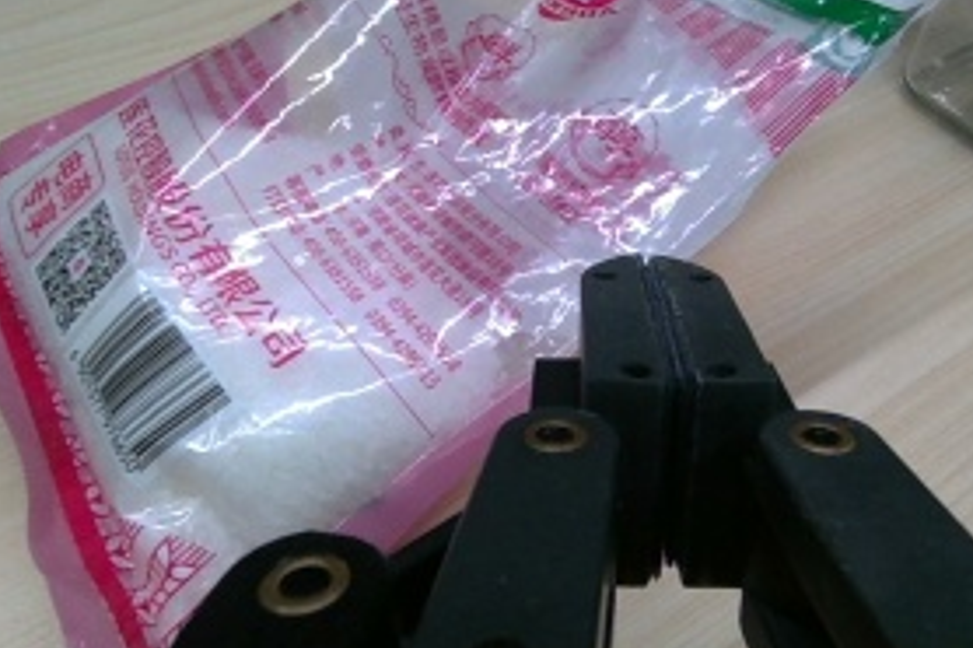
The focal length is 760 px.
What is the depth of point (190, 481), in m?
0.139
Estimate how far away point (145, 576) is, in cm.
13.7
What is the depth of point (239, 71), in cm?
16.7
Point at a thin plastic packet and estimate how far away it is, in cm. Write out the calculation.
Position in the image: (264, 257)
Edge pixels: (16, 436), (884, 45)
Apparent size = √((884 − 16)² + (436 − 45)²) = 952 px
Actual size ≈ 20.1 cm
Depth = focal length × actual size / apparent size = 760 × 20.1 / 952 = 16.0 cm
